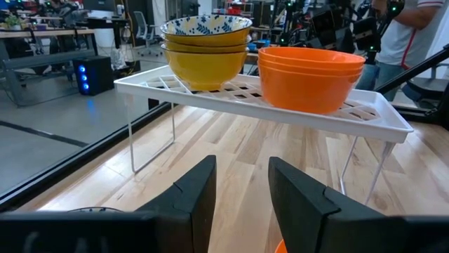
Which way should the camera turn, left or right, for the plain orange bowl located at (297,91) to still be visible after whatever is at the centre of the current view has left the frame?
Right
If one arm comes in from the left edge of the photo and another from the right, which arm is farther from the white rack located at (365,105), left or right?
Left
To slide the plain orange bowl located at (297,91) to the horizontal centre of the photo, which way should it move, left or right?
Left
